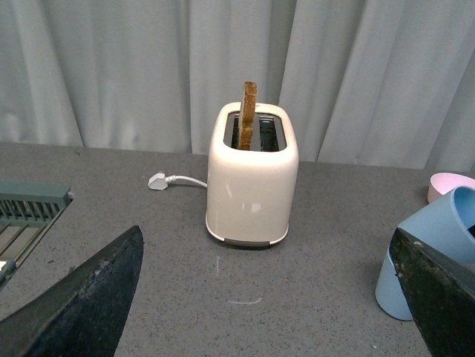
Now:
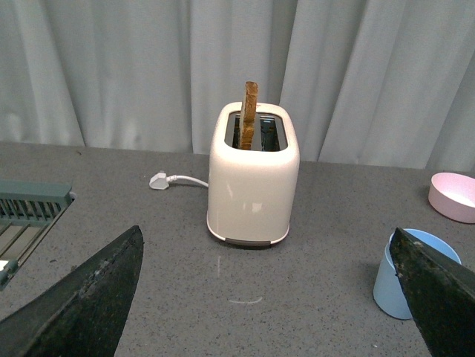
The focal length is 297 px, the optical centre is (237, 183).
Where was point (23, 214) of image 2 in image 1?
[21, 215]
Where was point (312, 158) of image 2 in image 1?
[311, 158]
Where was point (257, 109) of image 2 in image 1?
[256, 109]
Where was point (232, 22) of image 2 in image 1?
[231, 22]
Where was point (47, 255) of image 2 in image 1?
[45, 256]
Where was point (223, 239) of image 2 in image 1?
[222, 239]
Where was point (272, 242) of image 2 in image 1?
[270, 242]
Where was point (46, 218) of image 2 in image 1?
[44, 218]
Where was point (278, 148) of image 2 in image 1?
[277, 148]
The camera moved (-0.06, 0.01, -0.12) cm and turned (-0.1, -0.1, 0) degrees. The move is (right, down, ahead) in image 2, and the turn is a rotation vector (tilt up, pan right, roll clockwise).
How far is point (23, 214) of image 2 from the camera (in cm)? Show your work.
Same point in image 1: (21, 215)
Lens distortion: small
With the camera's turn undone = (21, 215) rotated by (0.1, 0.1, 0) degrees = (22, 214)
Shift in x = 22 - 23 = -1 px, too small to triangulate
Depth by eye ≈ 58.9 cm
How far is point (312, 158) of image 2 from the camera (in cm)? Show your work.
Same point in image 1: (311, 158)
Lens distortion: small
With the camera's turn undone = (311, 158) rotated by (0.1, 0.1, 0) degrees = (312, 157)
Shift in y = 157 - 158 = -1 px, too small to triangulate
Depth by eye ≈ 72.6 cm
